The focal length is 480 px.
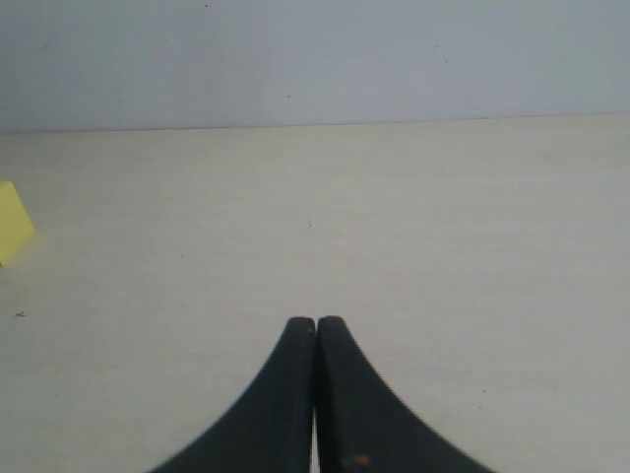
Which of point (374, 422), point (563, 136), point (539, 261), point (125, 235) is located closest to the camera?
point (374, 422)

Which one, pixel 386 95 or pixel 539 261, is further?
pixel 386 95

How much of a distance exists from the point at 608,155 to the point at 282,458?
570 mm

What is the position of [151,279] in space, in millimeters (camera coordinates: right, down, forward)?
(-136, 52, 409)

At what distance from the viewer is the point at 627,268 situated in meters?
0.376

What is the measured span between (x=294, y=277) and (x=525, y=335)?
0.174 m

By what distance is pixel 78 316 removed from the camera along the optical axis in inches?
14.84

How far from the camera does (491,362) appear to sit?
31.3 cm

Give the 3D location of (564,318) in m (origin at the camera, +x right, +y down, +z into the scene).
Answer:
(0.174, 0.070, 0.339)

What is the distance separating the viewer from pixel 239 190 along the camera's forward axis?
521mm

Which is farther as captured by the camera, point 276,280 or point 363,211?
point 363,211

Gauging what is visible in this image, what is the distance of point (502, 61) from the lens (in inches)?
23.09

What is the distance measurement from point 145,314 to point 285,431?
0.331 metres

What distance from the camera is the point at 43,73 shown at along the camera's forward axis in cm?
65.5

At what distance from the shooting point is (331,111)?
2.098 ft

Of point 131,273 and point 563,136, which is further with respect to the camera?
point 563,136

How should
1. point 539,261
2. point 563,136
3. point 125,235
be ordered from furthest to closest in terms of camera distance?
point 563,136
point 125,235
point 539,261

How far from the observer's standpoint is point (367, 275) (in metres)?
0.391

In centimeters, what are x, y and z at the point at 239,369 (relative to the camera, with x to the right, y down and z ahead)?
(-4.9, 10.1, 32.3)

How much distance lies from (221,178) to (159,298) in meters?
0.193

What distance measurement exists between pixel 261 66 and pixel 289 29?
0.059m

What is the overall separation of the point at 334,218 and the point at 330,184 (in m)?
0.065

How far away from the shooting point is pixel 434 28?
57.3 cm
